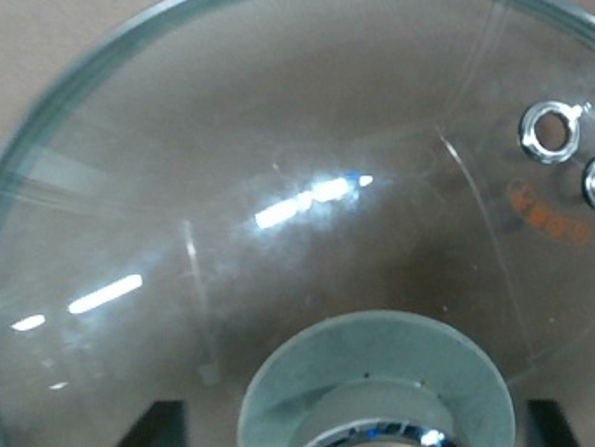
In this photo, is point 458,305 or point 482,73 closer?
point 482,73

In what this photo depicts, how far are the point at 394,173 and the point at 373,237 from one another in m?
0.020

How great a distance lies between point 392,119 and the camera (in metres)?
0.183

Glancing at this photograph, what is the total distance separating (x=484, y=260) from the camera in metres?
0.194

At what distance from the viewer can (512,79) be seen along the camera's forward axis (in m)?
0.177

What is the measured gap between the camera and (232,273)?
0.660ft

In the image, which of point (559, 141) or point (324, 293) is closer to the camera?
point (559, 141)

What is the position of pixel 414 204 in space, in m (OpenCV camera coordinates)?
(0.034, -0.006, 0.190)

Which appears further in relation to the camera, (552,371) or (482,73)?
(552,371)

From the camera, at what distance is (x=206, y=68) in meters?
0.183

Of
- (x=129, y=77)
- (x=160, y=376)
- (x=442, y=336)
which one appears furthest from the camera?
(x=160, y=376)

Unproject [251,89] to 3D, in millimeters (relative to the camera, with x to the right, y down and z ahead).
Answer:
(-12, -36, 184)

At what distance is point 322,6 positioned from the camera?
0.175 metres

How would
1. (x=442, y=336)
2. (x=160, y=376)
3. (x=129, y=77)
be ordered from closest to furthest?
1. (x=442, y=336)
2. (x=129, y=77)
3. (x=160, y=376)

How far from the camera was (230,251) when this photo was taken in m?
0.199

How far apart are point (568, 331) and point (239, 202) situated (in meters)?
0.106

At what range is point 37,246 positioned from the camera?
0.665 ft

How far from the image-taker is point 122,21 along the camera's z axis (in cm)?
18.1

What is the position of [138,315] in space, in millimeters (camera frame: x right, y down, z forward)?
(-45, 26, 207)

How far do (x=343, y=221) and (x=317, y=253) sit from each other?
0.012 m

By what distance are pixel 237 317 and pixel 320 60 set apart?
3.11 inches

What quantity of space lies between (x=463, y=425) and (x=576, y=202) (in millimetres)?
73

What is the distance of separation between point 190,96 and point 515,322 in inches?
4.53
